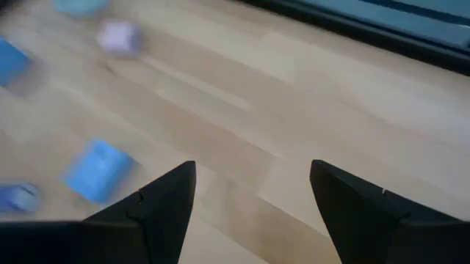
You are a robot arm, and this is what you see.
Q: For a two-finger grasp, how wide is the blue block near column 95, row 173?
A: 4.8 centimetres, roughly.
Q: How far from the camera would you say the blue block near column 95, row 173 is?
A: The camera is 24.3 centimetres from the blue block near column 95, row 173.
